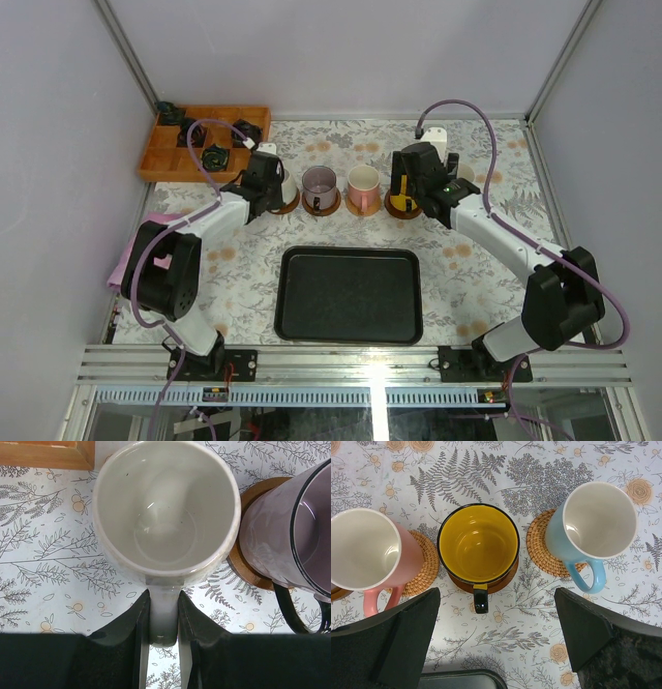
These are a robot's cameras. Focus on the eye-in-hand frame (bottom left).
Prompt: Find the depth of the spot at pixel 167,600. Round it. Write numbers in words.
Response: Twelve centimetres.

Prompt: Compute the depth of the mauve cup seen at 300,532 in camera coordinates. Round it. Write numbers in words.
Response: Twenty centimetres.

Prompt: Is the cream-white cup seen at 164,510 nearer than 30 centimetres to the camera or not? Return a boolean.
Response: True

